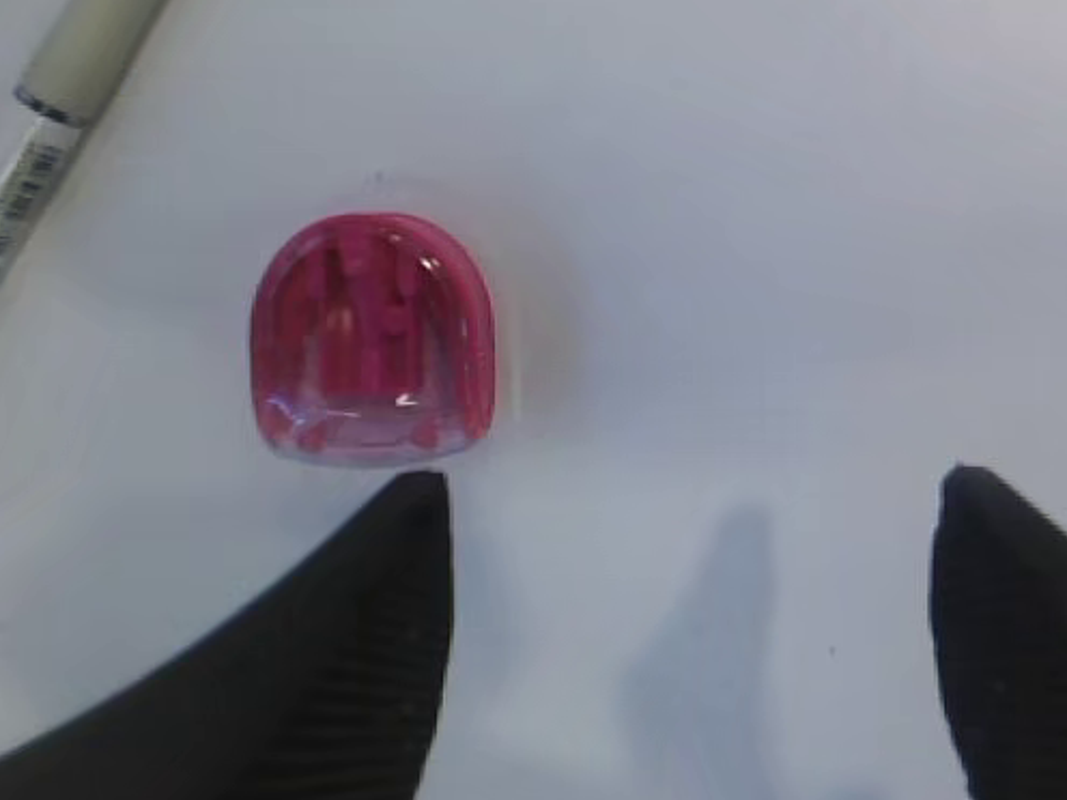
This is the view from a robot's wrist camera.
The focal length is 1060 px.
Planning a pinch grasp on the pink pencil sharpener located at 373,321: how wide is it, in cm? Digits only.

3.8

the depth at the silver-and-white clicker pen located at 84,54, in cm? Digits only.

17.4

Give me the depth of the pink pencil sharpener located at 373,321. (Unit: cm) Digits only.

17.1

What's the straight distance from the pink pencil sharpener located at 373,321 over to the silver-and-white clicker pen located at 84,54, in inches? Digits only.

2.5

